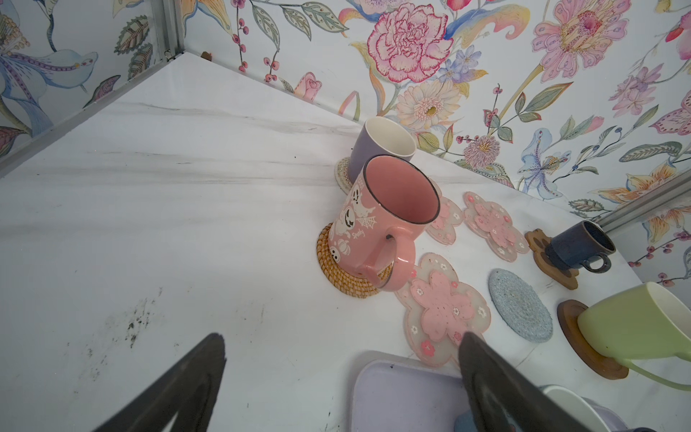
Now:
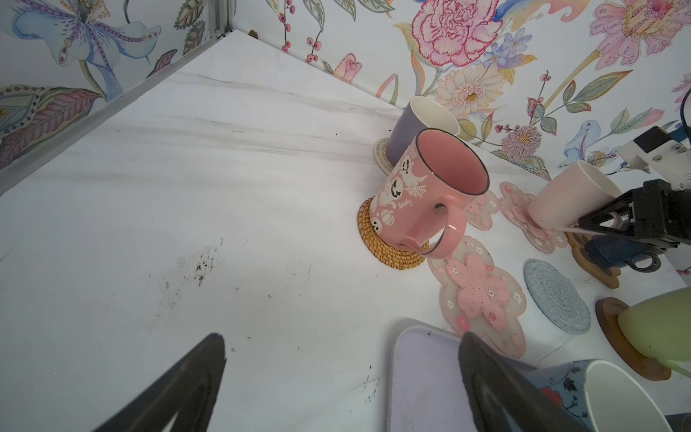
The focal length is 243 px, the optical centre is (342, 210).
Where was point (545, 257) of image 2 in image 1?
[508, 266]
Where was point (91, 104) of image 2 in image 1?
[12, 142]
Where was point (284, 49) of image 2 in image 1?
[241, 69]
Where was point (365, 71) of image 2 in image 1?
[325, 89]
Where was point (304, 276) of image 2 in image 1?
[256, 319]
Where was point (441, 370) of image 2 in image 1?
[405, 405]
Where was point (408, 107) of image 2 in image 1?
[364, 129]
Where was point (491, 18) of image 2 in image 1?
[442, 37]
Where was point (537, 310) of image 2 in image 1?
[501, 322]
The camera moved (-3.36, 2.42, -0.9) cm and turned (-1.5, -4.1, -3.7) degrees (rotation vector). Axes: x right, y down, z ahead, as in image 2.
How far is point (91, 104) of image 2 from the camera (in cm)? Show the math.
Same point in image 1: (12, 142)
Lens distortion: small, but non-square pixels can throw off triangulation
Depth by eye ≈ 33.0 cm
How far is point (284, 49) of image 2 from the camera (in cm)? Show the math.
Same point in image 1: (241, 69)
Lens distortion: small, but non-square pixels can throw off triangulation
Depth by eye ≈ 54.4 cm
